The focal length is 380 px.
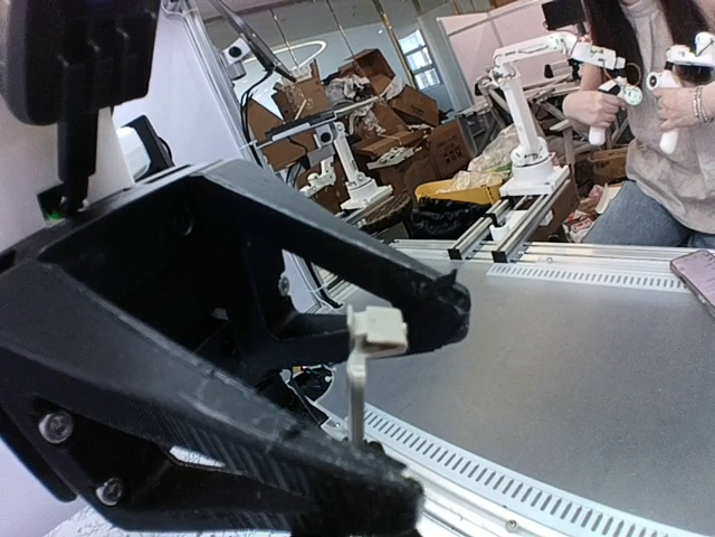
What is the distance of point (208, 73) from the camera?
2.172ft

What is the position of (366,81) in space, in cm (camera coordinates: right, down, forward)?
(15.0, -212.8, 411.4)

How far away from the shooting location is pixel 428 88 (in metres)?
4.716

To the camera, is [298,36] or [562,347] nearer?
[562,347]

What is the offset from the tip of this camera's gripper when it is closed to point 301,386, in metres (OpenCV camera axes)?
(-0.087, 0.149, 0.506)

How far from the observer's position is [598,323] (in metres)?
0.441

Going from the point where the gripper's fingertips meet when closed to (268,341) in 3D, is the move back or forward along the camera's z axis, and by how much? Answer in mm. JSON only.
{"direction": "forward", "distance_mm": 18}

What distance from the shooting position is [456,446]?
384 mm

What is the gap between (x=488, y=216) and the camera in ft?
2.790

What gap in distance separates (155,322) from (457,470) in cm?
36.8

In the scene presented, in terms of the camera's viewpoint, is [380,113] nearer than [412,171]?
No

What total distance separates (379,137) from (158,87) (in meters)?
3.642

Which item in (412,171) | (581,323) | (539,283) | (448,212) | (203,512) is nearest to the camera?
(203,512)

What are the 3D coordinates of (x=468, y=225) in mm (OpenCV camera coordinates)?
(338, -112, 1090)

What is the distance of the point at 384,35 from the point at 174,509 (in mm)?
5533

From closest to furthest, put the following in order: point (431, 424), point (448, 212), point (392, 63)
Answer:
point (431, 424) → point (448, 212) → point (392, 63)

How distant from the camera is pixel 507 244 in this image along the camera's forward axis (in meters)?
0.698

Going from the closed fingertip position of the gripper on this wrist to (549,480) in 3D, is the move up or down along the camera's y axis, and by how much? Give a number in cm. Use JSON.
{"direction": "down", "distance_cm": 15.7}

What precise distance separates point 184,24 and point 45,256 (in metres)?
0.790

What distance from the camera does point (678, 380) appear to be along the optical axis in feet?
0.984

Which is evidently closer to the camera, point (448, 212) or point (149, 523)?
point (149, 523)

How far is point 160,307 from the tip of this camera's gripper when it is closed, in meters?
0.068

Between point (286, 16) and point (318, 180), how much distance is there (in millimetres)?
3889

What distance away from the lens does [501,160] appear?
1.351 m

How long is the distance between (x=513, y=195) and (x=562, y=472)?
729mm

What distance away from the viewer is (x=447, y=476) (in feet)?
1.161

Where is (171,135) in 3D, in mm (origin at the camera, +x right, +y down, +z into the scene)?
(-345, -241, 638)
